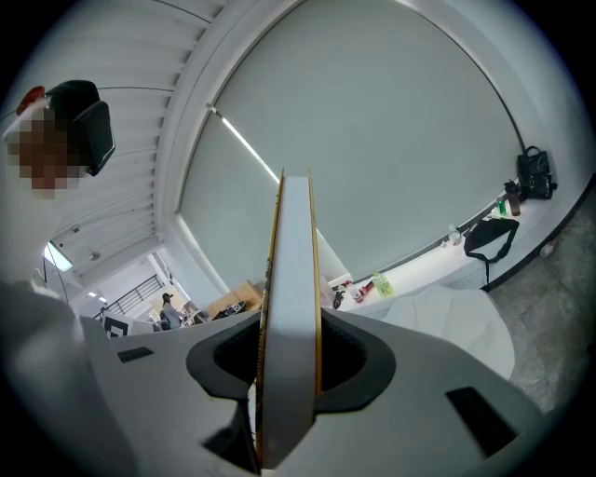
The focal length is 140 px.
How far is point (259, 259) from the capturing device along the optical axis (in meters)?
1.380

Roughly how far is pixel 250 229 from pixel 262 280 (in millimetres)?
592

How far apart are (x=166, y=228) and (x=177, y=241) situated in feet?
1.226

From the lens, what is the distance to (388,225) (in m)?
0.801

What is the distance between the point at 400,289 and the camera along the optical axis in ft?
2.508

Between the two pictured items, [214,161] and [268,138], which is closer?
[268,138]

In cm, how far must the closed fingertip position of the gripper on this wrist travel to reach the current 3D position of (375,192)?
87.9

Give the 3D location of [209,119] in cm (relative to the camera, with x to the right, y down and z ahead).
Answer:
(-84.0, -114.1, 99.0)

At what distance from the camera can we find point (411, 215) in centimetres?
71.9

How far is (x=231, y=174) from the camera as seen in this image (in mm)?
1131

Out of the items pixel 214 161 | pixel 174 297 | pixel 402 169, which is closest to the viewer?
pixel 402 169

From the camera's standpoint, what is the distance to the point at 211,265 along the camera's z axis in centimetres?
180.5

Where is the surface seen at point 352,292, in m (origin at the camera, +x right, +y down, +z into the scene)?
(0.383, 0.375, 0.900)

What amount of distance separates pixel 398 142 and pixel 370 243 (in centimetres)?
65.3

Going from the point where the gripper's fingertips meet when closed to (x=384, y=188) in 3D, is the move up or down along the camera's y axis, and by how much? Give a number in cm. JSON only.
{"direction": "up", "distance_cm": 34.6}

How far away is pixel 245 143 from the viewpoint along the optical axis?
0.976 meters

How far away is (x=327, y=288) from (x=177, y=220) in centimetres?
220.1

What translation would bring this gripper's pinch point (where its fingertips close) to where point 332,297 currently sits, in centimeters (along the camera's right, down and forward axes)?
(31.9, 46.9, 104.6)

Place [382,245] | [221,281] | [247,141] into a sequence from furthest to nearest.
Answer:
[221,281], [247,141], [382,245]

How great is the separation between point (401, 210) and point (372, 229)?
223 mm

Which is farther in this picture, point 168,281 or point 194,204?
point 168,281

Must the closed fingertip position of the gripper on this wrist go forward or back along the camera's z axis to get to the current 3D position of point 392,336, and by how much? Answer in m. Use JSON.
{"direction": "back", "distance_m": 0.050}

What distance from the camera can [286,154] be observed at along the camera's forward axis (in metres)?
0.894

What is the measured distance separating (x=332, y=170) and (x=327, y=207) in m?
0.239

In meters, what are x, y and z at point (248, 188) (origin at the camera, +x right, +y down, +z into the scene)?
(-0.414, -0.417, 1.122)

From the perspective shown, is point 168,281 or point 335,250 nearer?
point 335,250

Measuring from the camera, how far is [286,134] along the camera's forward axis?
0.837m
